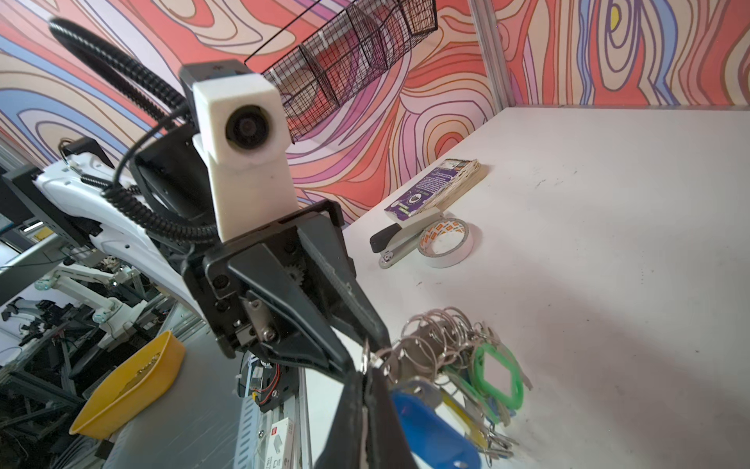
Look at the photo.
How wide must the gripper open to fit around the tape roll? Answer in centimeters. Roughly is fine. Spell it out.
Eight centimetres
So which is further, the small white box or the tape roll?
The tape roll
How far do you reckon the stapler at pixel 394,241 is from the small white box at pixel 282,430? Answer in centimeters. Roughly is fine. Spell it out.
Thirty-two centimetres
